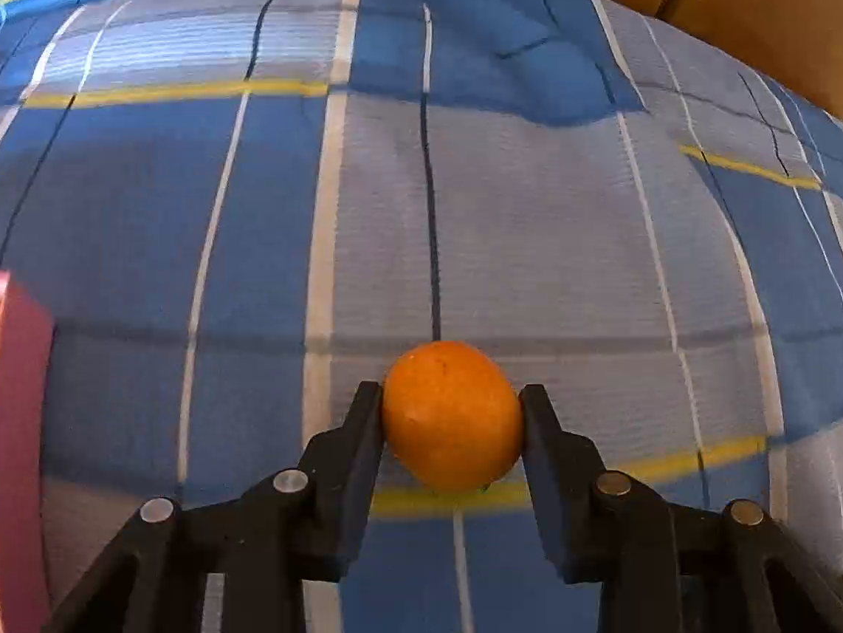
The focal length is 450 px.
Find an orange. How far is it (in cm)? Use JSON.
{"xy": [451, 406], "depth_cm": 9.8}
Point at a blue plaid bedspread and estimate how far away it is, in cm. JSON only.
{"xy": [262, 166], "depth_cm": 15.3}
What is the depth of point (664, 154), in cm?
18.4
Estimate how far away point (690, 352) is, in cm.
15.6
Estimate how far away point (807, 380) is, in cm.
16.6
